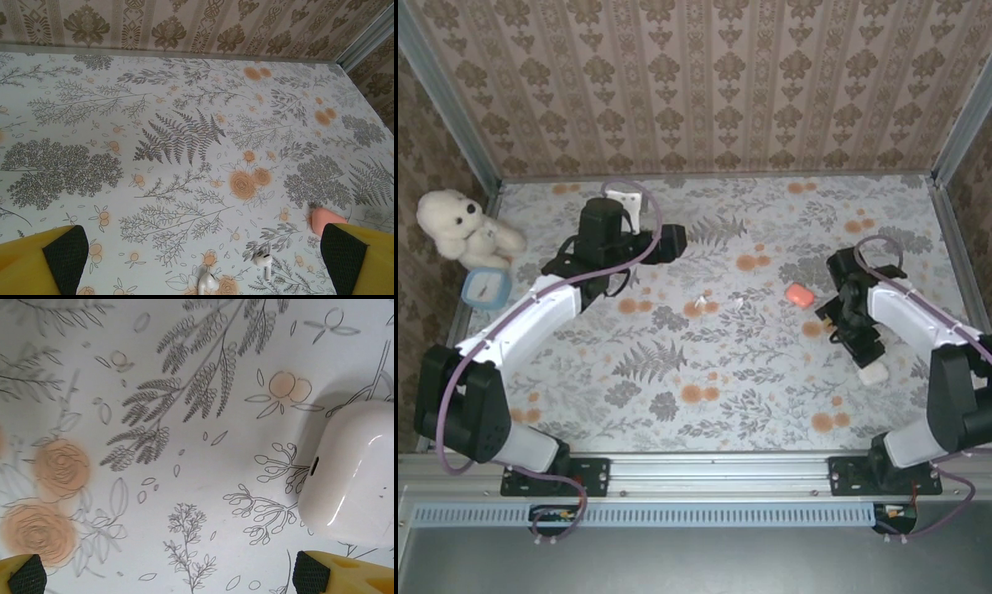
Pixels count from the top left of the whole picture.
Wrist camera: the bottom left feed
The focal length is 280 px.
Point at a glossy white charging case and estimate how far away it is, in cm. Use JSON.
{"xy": [351, 473], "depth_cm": 10.5}
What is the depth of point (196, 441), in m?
0.123
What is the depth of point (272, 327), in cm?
10.7
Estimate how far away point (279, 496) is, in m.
0.129
